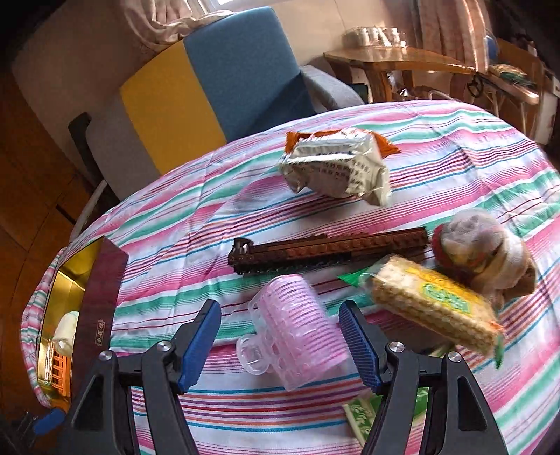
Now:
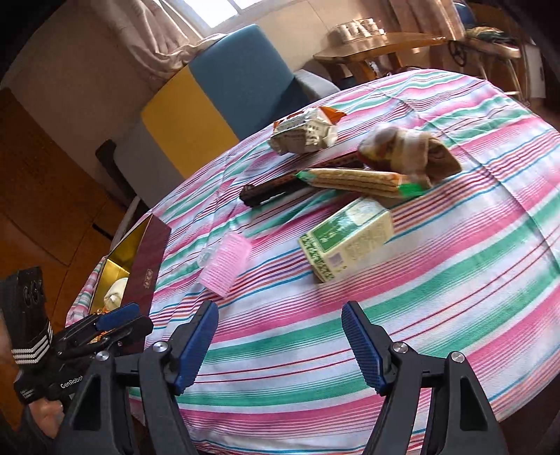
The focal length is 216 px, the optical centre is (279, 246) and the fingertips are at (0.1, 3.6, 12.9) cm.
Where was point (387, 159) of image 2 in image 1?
[476, 272]
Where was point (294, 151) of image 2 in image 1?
[318, 190]
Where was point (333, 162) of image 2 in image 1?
[387, 239]
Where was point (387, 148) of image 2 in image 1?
[484, 258]
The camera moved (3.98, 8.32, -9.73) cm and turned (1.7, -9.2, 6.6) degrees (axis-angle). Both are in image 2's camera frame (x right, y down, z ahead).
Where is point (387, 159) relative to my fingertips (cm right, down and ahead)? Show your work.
In image 1: (476, 272)
Lens distortion: too large to triangulate
Depth by eye ≈ 16.9 cm
Right of the camera ≈ 9.9 cm
Down from the camera ≈ -7.9 cm
Offset = (right, down, depth) - fingertips = (9.9, -7.9, 16.9) - (0.1, 3.6, 12.9) = (9.8, -11.5, 4.0) cm
Would closing now pinch that exact spot? no
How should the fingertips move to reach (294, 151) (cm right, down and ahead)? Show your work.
In image 1: (318, 190)
Lens distortion: small
With the camera's turn undone = (318, 190) rotated by (-1.7, 9.2, -6.6) degrees = (348, 188)
Disparity in x = 348 - 294 = 54 px
Pixels from centre = 348 - 279 = 69 px
Depth = (focal length × move right - pixels from centre × move ahead) / disparity = (216 × 3.98 - 69 × (-9.73)) / 54 = (859.68 - (-671.37)) / 54 = 1531.05 / 54 = 28.4 cm
Right of the camera ≈ 2.2 cm
Down from the camera ≈ -13.3 cm
Offset = (right, down, depth) - fingertips = (2.2, -13.3, 28.4) - (0.1, 3.6, 12.9) = (2.1, -16.9, 15.5) cm
Would closing now pinch that exact spot? no
